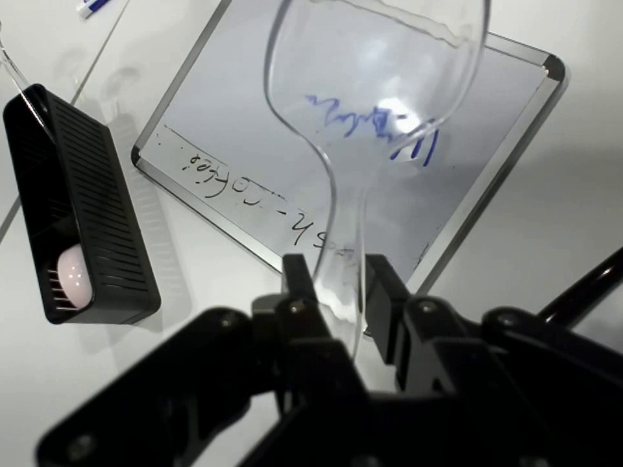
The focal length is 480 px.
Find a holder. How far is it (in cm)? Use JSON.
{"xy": [76, 206], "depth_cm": 45.7}
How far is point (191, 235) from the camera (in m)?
0.505
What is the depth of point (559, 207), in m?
0.371
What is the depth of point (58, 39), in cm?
65.7
